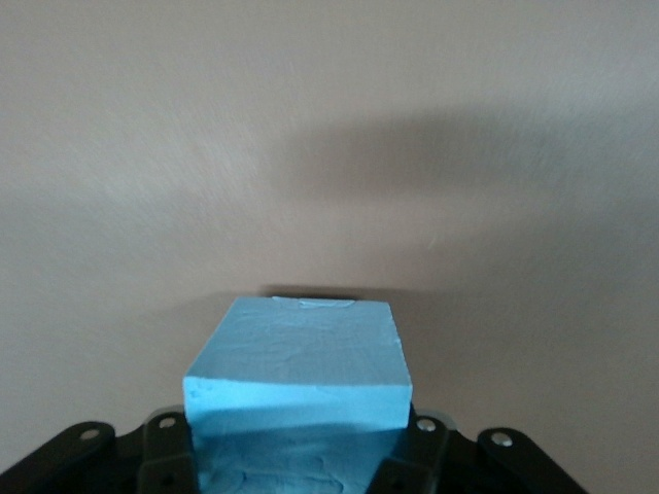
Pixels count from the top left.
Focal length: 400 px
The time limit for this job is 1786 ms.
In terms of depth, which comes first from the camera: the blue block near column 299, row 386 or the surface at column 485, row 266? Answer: the blue block near column 299, row 386
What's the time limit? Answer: The time limit is 1786 ms.
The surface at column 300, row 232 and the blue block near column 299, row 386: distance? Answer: 0.072 meters
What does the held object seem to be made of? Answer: It might be foam or painted wood, but its material isn't certain from the photo.
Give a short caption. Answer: Blue block in a black gripper
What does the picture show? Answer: A black gripper holds a light blue block in front of a plain, slightly shiny greyish-beige surface.
